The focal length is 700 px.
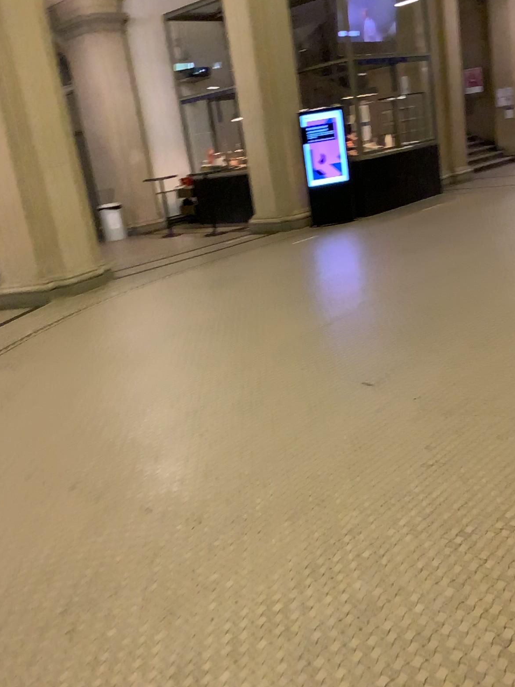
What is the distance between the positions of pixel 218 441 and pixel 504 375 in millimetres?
1639

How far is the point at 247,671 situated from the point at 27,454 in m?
2.30

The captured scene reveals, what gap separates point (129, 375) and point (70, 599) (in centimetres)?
253

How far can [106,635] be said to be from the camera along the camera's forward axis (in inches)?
91.5

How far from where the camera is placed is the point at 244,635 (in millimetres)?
2209

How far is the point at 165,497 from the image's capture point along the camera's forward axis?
10.5 ft

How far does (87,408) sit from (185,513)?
169 cm

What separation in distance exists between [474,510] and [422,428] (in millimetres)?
810

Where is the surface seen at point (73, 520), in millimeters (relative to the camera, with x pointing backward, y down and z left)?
(-3141, 790, 819)

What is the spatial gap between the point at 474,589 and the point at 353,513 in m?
0.66

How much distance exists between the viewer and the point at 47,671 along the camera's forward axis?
87.1 inches

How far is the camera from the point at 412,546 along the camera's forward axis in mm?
2509

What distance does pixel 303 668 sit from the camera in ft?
6.65

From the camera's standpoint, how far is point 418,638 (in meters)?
2.06

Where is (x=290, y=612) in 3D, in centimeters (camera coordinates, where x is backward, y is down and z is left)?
(-228, 88, -11)

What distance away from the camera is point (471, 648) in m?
1.98

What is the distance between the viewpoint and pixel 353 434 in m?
3.51

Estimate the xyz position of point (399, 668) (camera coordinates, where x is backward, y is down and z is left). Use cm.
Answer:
(-196, 91, -40)
